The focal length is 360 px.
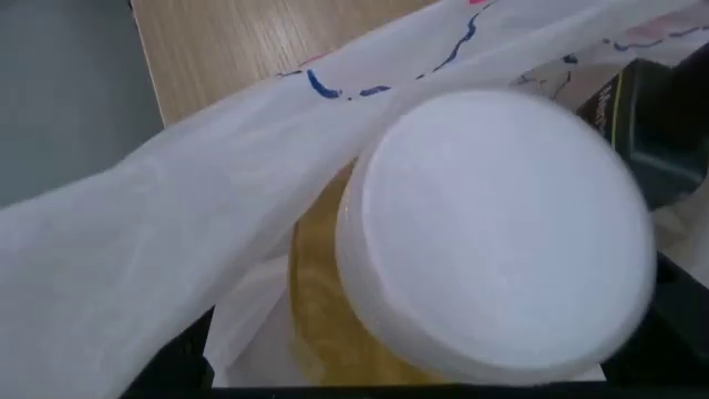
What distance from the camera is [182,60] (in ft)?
0.94

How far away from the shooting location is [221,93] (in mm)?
280

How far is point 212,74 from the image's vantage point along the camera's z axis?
0.28 meters

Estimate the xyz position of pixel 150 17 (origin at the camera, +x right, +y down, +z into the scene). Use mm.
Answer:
(-169, -151, 298)

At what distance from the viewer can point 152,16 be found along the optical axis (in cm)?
29.9

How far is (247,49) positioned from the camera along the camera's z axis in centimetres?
29.9

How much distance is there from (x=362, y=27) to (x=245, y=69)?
11.2 centimetres

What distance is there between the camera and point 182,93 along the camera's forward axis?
0.28 m

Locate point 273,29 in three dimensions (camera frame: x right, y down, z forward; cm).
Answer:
(-6.9, -14.6, 31.0)

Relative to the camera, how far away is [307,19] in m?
0.32

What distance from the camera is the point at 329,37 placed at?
31.5 cm
